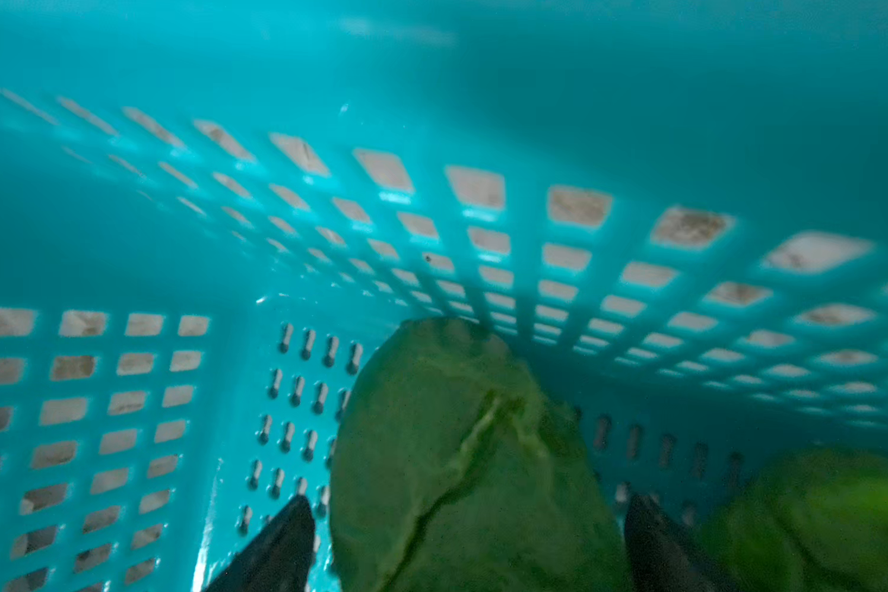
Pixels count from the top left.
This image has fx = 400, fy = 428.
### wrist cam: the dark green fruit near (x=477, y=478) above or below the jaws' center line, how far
up by 1.8 centimeters

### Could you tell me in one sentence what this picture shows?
Two dark fingertips of a gripper reach toward a leafy green, cabbage-like vegetable inside a turquoise basket full of holes, with another green, leafy-looking item at the lower right.

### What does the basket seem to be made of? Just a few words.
Shiny molded plastic

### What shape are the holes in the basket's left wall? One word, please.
Rectangular

